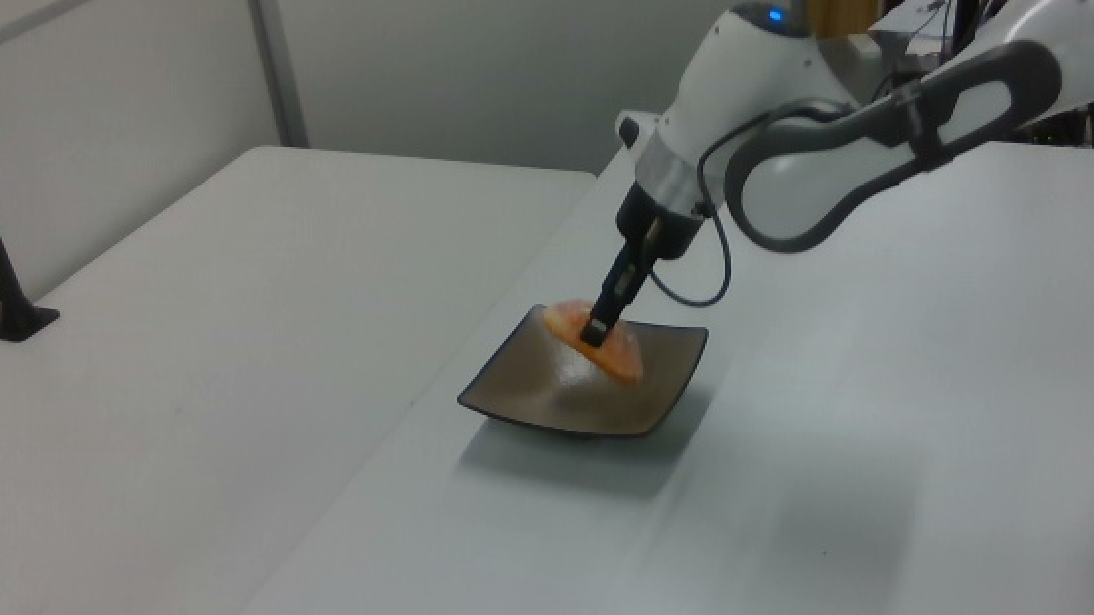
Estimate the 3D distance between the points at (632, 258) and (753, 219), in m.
0.19
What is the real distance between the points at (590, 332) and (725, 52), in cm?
31.3
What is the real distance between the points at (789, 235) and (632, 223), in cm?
19.6
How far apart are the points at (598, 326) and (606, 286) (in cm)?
7.7
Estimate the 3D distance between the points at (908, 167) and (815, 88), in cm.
13.4
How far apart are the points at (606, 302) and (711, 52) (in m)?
0.25
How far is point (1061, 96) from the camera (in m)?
0.89
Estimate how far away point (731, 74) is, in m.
1.00
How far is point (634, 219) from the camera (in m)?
1.11
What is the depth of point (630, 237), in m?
1.12
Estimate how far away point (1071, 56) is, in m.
0.87
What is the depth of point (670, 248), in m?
1.12
